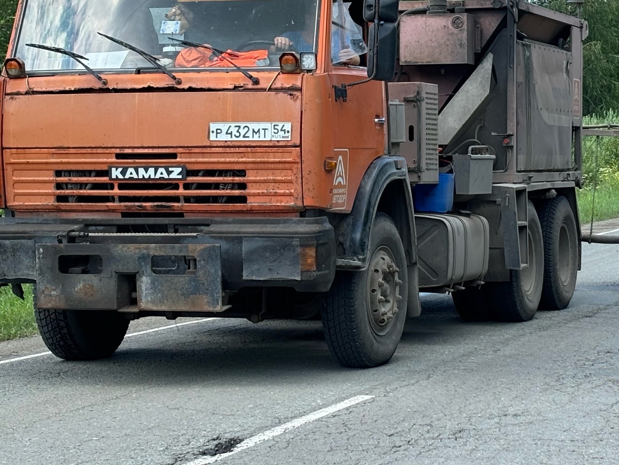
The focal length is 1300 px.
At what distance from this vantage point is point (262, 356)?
33.0 feet

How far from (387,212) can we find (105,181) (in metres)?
2.25

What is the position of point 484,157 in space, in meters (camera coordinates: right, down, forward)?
(1.54, -0.66, 11.30)

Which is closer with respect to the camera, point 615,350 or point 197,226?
point 197,226

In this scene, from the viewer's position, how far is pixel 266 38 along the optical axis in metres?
8.45

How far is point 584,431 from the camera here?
22.8ft

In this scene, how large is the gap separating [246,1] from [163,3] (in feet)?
1.86

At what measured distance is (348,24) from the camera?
887cm

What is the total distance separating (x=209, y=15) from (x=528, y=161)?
4.47 meters

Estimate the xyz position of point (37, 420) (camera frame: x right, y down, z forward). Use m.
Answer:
(-1.56, 1.08, 7.57)

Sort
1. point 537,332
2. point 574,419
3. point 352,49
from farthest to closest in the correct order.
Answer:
point 537,332 → point 352,49 → point 574,419

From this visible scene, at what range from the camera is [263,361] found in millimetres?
9761

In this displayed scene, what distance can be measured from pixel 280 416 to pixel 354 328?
58.8 inches

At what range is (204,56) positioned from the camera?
331 inches

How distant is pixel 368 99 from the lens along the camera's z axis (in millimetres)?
9044

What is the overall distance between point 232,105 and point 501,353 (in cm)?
312

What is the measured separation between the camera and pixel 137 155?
8.35m

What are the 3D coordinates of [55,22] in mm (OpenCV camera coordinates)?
(-1716, -1420, 8784)

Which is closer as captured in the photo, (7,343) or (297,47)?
(297,47)

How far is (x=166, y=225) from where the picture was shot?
844cm

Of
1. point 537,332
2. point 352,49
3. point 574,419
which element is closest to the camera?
point 574,419

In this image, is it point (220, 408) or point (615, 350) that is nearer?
point (220, 408)

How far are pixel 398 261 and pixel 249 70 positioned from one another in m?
2.04
